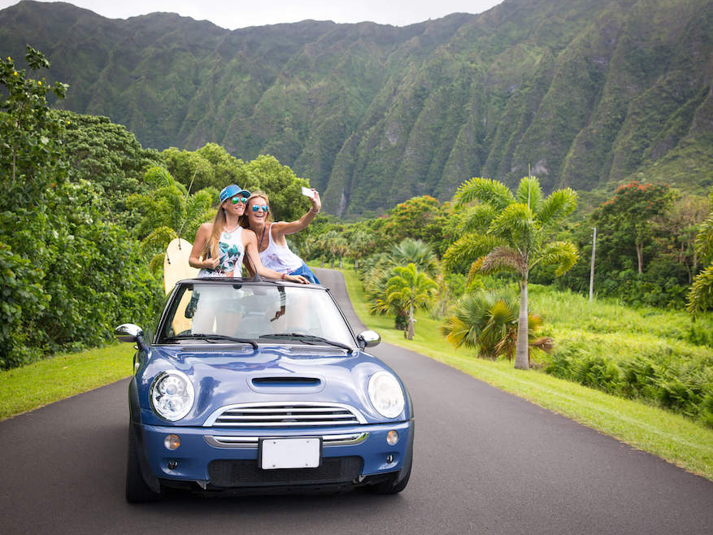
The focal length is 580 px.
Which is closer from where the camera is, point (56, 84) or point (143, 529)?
point (143, 529)

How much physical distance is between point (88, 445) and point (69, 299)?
27.0ft

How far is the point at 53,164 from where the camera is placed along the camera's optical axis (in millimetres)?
11147

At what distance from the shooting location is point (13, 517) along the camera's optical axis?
3461 mm

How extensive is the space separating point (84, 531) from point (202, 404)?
36.9 inches

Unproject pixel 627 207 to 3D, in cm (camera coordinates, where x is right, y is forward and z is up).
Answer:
(2513, 5280, 554)

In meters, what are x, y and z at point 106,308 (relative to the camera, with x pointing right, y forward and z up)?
(-6.36, 14.93, -1.05)

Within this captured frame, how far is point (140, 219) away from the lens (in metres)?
34.3

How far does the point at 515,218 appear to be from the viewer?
1817cm

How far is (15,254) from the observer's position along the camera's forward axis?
9.68 meters

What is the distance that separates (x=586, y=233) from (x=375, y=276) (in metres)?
23.8

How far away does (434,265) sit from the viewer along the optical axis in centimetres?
4144

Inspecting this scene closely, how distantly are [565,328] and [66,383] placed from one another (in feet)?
113

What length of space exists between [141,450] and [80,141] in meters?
45.5

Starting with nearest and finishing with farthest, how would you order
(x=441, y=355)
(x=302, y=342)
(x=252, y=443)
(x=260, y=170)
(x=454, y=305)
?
(x=252, y=443)
(x=302, y=342)
(x=441, y=355)
(x=454, y=305)
(x=260, y=170)

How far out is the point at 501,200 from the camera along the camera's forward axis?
1953 cm

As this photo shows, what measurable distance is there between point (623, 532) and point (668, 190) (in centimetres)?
5469

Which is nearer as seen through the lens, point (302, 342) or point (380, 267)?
point (302, 342)

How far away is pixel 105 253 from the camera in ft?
49.8

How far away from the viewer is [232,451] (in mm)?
3257

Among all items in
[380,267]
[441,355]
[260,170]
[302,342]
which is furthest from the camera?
[260,170]

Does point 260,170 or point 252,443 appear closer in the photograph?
point 252,443

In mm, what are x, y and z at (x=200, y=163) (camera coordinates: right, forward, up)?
(-13971, 52192, 9364)
